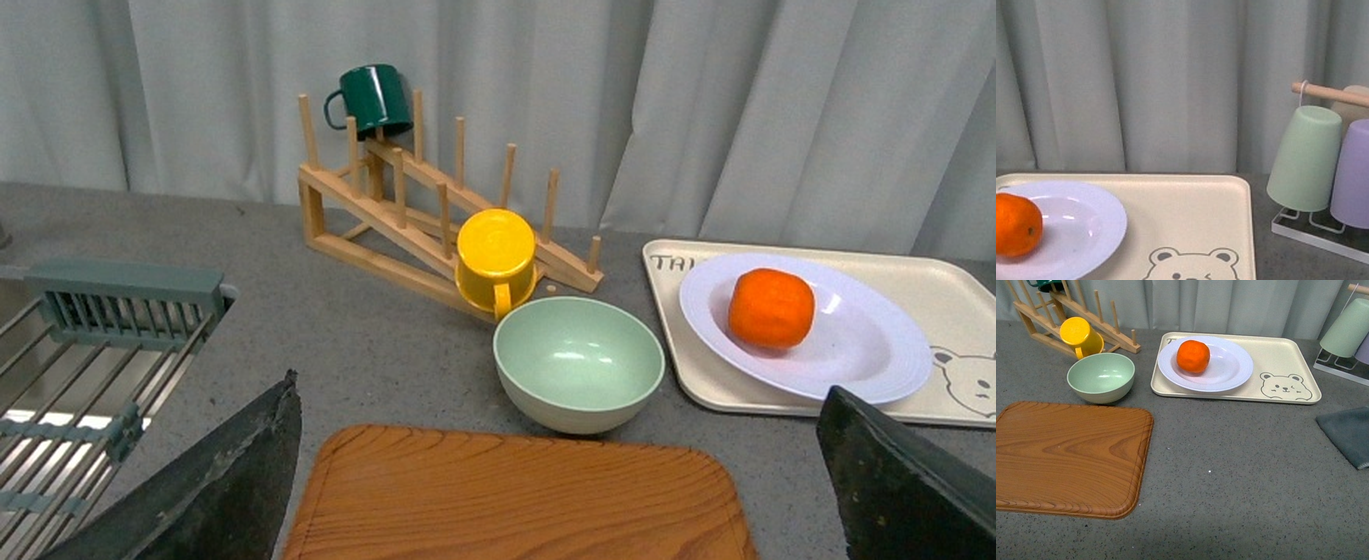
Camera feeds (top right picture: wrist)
[request] camera to the orange seen at 1006,225 distance pls
Answer in inches.
[reply] 21.7 inches
[request] What is the distance between the orange seen at 1006,225 and the plate seen at 1073,241, measured point to point in inches?
[reply] 3.6 inches
[request] Tell me how far into the scene the plate seen at 1073,241 sits, measured from the camera. Answer in inches.
[reply] 24.0 inches
